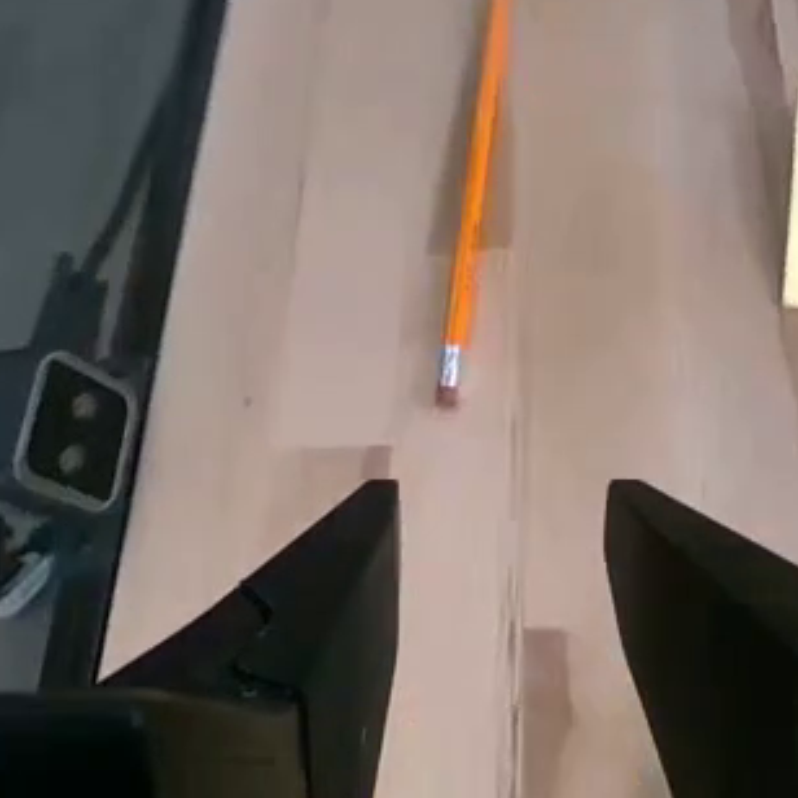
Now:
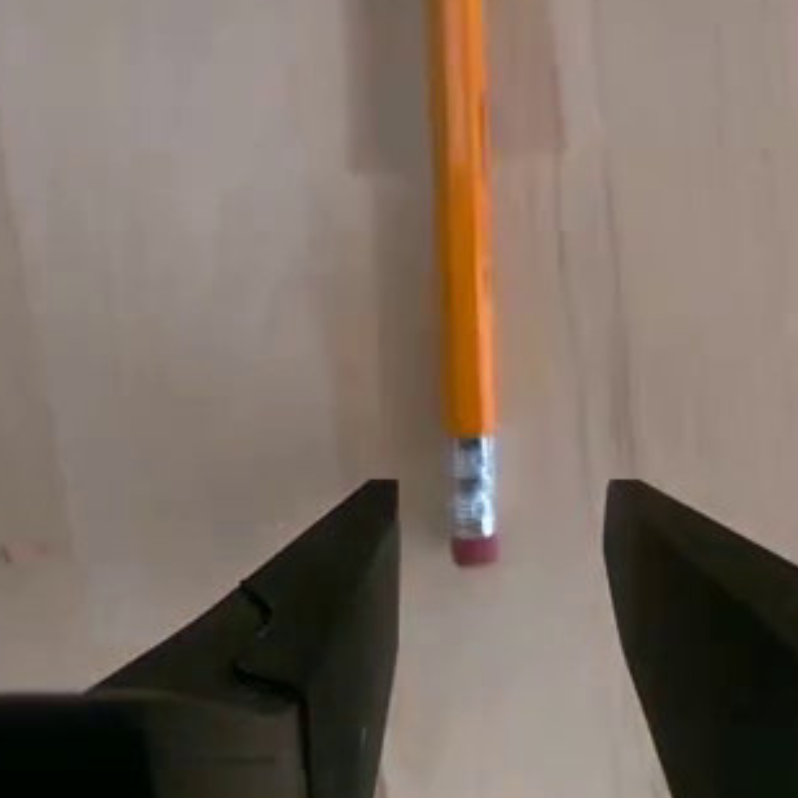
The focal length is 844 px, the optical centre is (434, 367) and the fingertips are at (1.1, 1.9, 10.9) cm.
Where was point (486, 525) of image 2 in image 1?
[453, 380]
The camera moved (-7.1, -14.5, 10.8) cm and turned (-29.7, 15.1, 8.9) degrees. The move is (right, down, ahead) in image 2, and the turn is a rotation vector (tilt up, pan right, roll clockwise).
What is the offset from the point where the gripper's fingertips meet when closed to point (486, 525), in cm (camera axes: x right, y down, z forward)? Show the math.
Match in image 1: (453, 380)
Lens distortion: small
With the camera's turn undone = (453, 380) rotated by (29.7, -15.1, -8.9) degrees = (171, -90)
Disparity in y = -90 − 525 = -615 px
Pixels from centre = -90 − 367 = -457 px
Depth = (focal length × move down − pixels from centre × move ahead) / disparity = (844 × (-14.5) − (-457) × 10.8) / (-615) = (-12238 − (-4935.6)) / (-615) = -7302.4 / (-615) = 11.9 cm
Right of the camera = (x − centre x) × depth / focal length = (486 − 434) × 11.9 / 844 = 0.7 cm
Down from the camera = (y − centre y) × depth / focal length = (525 − 367) × 11.9 / 844 = 2.2 cm
From the fingertips = (right, down, depth) − fingertips = (0.7, 2.2, 11.9) − (1.1, 1.9, 10.9) = (-0.4, 0.3, 1.0) cm
Between the fingers? maybe
